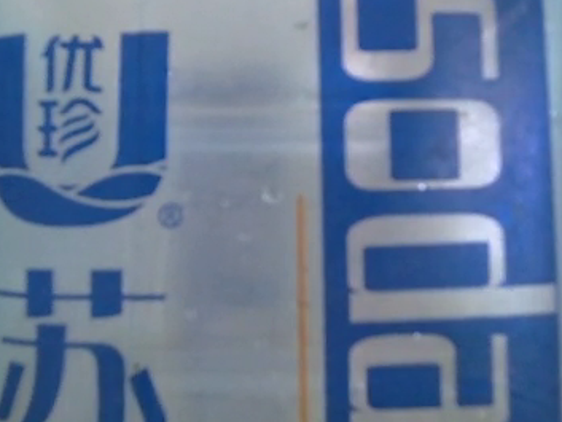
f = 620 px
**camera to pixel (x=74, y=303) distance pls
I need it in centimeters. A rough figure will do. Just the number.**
6

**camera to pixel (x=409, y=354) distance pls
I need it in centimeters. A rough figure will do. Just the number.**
5

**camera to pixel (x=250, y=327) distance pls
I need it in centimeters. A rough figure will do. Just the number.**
5

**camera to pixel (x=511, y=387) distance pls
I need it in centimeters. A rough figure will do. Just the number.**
5

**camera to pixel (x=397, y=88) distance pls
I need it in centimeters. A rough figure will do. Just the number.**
5

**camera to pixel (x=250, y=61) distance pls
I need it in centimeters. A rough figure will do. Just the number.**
5

